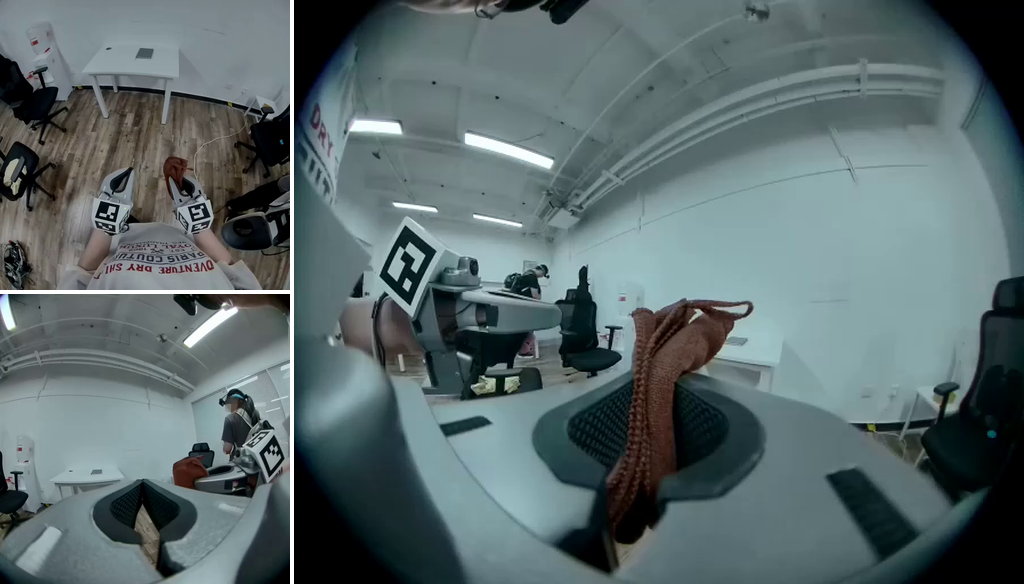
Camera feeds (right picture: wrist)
Question: Is the separation between the surface at 538,269 and the camera under 1 m? Return a boolean.
Answer: false

Question: The surface at 669,202 or the rust-coloured cloth located at 669,348: which one is nearer the camera? Reply in plain English.
Answer: Checking the surface at 669,202 against the rust-coloured cloth located at 669,348, the one with less depth is the rust-coloured cloth located at 669,348.

Question: Which sits in front relative to the camera, the surface at 739,223 or the surface at 605,343? Reply in plain English.
Answer: Comparing the surface at 739,223 with the surface at 605,343, the nearer to the camera is the surface at 739,223.

